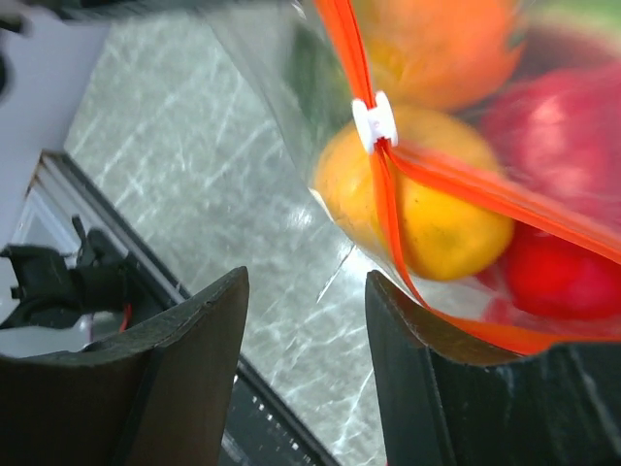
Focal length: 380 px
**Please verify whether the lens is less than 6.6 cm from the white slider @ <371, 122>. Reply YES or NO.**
NO

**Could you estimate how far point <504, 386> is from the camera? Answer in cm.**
4.4 cm

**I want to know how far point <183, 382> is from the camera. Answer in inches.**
3.2 in

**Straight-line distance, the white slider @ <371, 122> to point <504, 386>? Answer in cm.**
8.4 cm

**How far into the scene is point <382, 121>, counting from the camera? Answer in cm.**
11.2 cm

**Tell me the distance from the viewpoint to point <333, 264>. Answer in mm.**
369 mm

